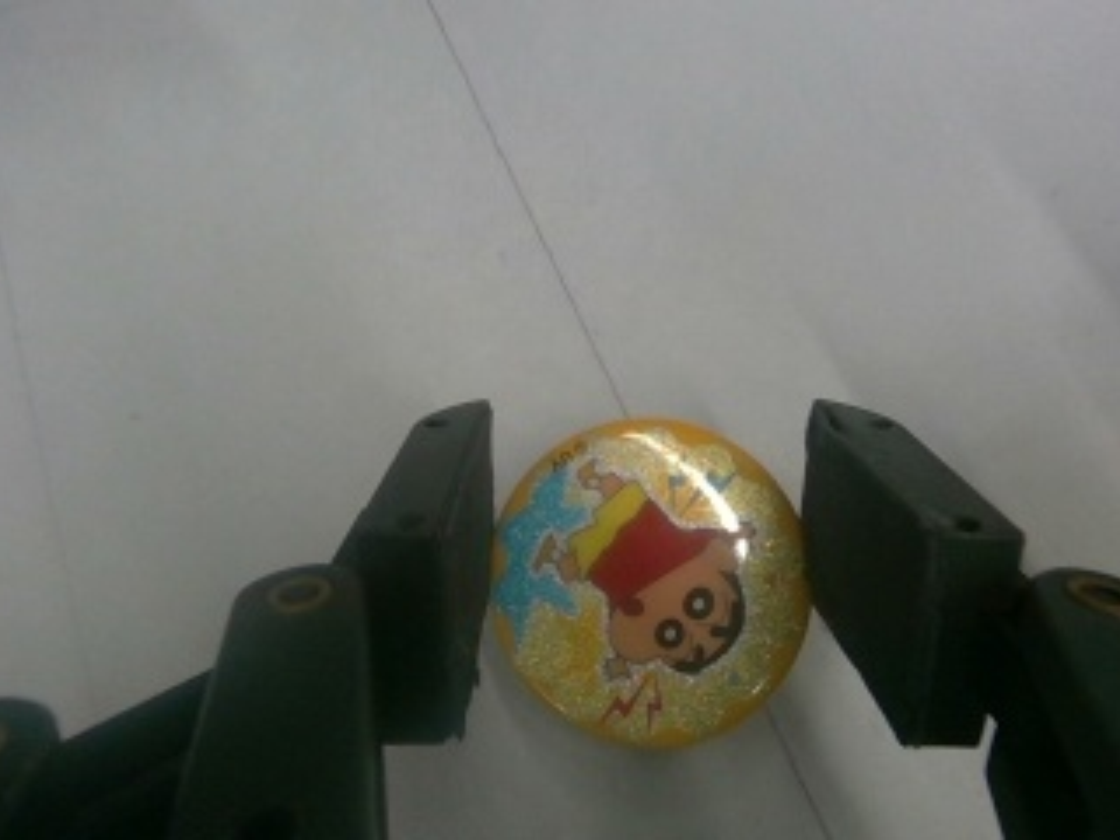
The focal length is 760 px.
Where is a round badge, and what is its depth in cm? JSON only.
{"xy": [649, 568], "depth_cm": 8.4}
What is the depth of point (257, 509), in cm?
12.2
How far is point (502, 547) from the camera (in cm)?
8.8
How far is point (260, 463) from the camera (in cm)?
12.5
